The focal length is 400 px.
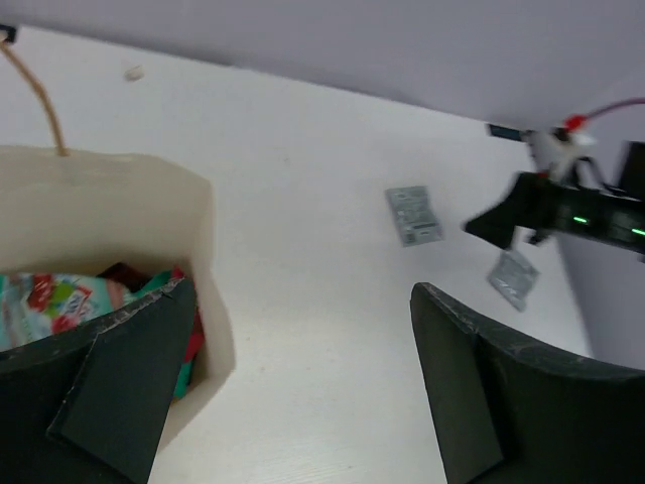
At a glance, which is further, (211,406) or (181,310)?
(211,406)

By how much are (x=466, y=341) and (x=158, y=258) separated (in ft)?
1.148

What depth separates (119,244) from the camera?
36.8 centimetres

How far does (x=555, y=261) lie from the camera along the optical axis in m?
0.811

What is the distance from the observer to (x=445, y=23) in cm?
63.0

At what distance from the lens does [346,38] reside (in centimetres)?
64.4

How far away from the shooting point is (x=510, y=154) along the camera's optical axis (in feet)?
2.852

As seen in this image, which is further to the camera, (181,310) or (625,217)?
(625,217)

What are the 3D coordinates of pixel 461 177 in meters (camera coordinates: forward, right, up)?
(0.787, 0.292, 0.135)

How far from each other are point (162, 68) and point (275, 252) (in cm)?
34.5

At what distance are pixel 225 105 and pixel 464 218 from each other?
1.569 feet

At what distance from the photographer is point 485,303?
0.704 meters

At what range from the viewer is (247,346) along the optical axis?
0.531 metres

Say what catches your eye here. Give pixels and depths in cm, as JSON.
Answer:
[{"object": "bag", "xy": [112, 202], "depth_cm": 30.2}, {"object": "teal-green packet", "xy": [50, 300], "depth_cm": 35.0}]

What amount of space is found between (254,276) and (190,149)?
0.215 m

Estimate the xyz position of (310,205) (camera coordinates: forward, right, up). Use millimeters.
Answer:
(638, -6, 65)

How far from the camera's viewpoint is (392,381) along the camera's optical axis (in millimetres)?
590

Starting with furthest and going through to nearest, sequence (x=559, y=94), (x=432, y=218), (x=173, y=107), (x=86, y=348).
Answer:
(x=559, y=94) > (x=432, y=218) > (x=173, y=107) > (x=86, y=348)
